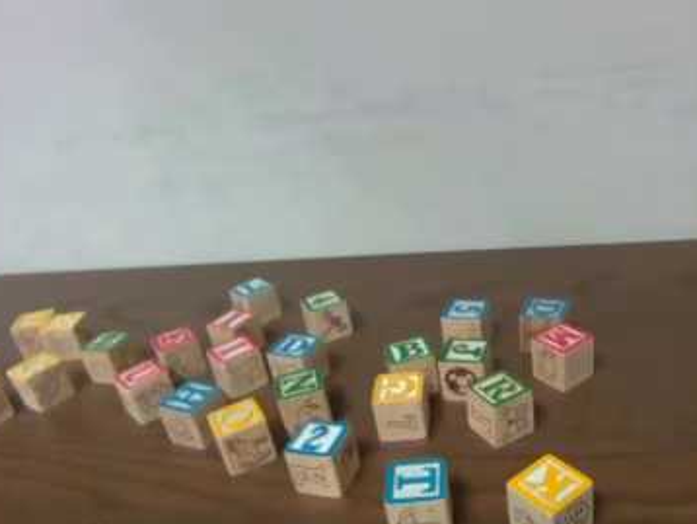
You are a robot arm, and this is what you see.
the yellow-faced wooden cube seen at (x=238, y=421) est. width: 29 millimeters.
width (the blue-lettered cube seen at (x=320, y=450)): 40 millimeters.
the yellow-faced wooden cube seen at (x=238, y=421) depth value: 371 millimeters.
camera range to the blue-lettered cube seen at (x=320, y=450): 338 millimeters.
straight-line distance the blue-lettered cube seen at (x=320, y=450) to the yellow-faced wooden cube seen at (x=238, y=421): 65 millimeters.
